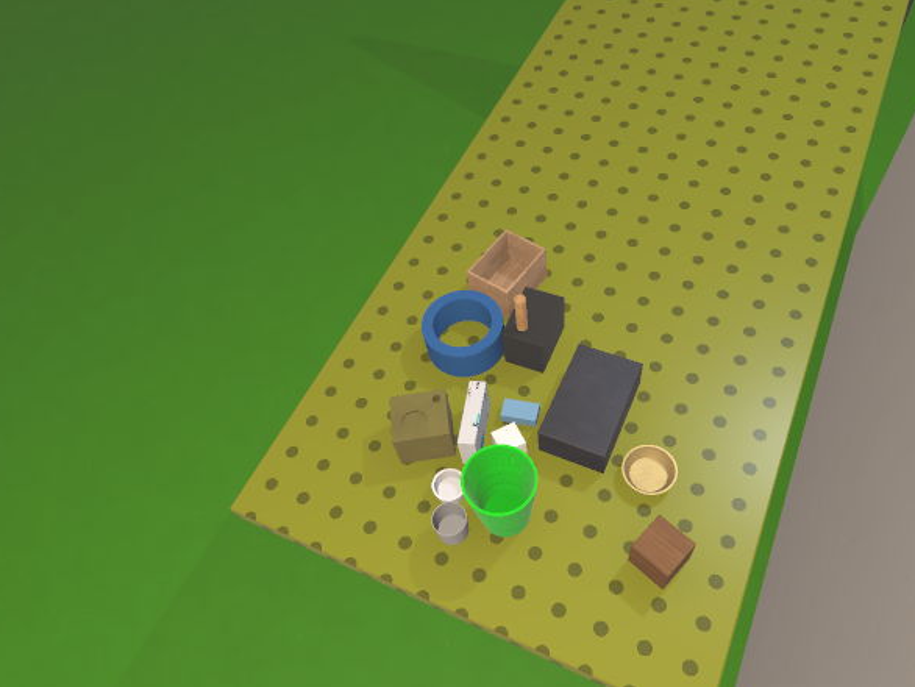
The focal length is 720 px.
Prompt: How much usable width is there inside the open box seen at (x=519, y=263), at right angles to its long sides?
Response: About 6 centimeters

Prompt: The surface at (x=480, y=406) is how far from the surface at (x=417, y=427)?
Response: About 8 centimeters

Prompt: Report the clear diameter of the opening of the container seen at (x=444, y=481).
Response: About 3 centimeters

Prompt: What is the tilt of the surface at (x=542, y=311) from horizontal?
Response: About 0°

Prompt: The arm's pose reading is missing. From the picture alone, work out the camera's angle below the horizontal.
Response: About 55°

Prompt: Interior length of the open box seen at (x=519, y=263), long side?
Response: About 8 centimeters

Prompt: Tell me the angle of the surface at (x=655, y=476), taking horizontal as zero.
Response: About 0°

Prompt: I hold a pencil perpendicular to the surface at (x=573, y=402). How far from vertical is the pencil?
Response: About 0°

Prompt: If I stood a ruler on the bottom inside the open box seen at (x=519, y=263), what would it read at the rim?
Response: About 5 centimeters

